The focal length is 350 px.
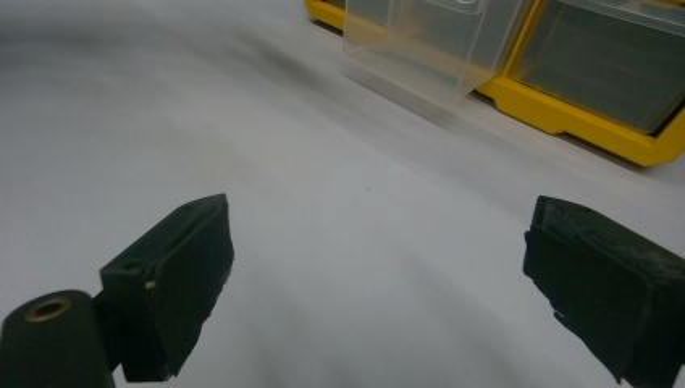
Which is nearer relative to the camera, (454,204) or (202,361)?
(202,361)

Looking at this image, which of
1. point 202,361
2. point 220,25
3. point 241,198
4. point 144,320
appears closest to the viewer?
point 144,320

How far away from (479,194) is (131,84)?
28.4 centimetres

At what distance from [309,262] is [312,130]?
12.0 centimetres

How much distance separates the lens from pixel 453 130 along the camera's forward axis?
28.7 centimetres

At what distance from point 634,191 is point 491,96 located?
131 millimetres

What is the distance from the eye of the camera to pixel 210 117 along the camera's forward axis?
0.265m

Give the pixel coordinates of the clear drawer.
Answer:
(428, 49)

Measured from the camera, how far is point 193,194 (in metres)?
0.207

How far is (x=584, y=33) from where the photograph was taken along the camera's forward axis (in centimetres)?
25.6

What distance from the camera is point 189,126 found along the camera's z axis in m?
0.254

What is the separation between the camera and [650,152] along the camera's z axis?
254mm

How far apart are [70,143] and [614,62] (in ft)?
1.254

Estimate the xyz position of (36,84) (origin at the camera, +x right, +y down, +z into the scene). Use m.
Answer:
(-0.238, -0.086, 0.272)

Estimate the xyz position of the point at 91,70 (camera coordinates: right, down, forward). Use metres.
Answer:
(-0.212, -0.106, 0.296)

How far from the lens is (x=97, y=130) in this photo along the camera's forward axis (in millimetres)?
240

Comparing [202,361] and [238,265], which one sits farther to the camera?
[238,265]

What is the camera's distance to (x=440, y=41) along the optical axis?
0.248 m
